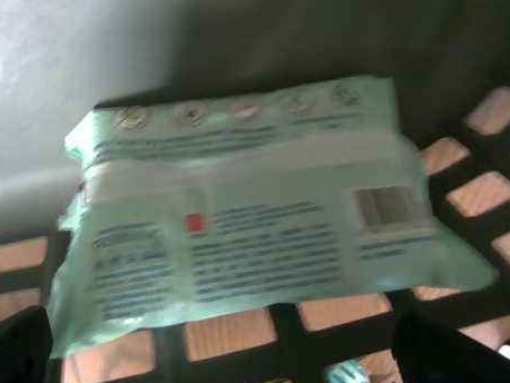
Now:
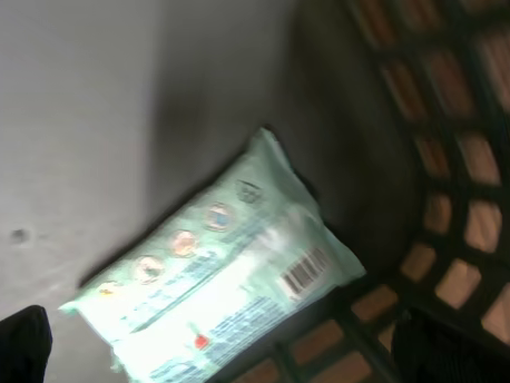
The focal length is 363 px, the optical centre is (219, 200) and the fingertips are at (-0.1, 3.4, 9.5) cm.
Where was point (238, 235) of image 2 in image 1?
[313, 120]
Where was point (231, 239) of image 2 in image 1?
[302, 121]
